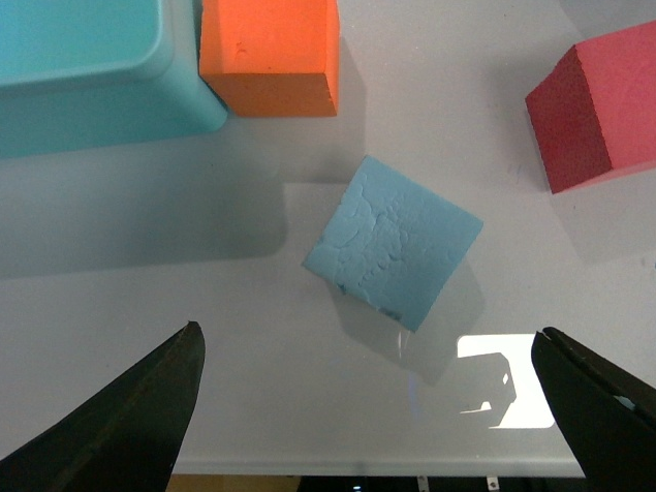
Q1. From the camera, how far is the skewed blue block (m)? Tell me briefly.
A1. It's 0.183 metres away.

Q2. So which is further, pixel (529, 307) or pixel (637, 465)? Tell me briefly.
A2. Pixel (529, 307) is deeper.

